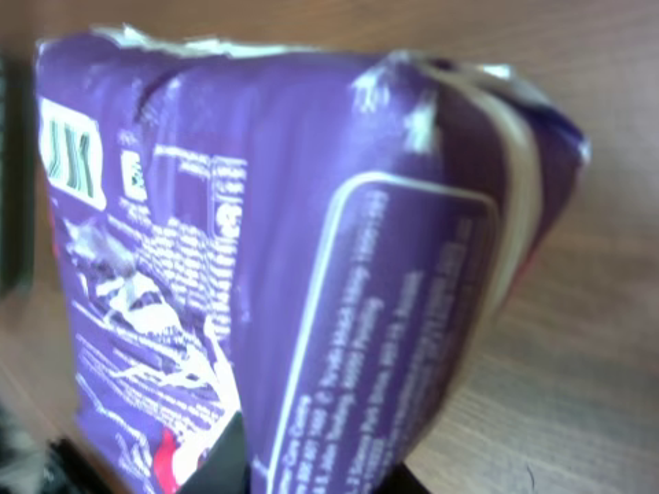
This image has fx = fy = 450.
i need the depth for the point at (599, 210)
(1) 20.6cm
(2) 92.0cm
(3) 43.5cm
(1)
i need the depth for the point at (608, 107)
(1) 10.0cm
(2) 20.2cm
(3) 40.8cm
(2)
i need the depth for the point at (519, 62)
(1) 11.5cm
(2) 22.2cm
(3) 43.2cm
(2)
